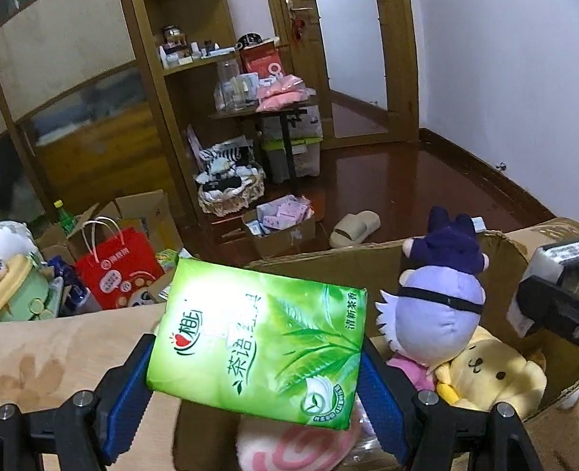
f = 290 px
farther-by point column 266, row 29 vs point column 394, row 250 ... 44.3 in.
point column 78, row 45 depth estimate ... 28.0 in.
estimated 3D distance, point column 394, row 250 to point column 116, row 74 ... 48.1 in.
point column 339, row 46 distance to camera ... 59.4 in.
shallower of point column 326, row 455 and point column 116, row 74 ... Point column 326, row 455.
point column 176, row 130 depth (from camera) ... 39.9 in.
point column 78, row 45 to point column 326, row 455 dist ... 51.2 in.
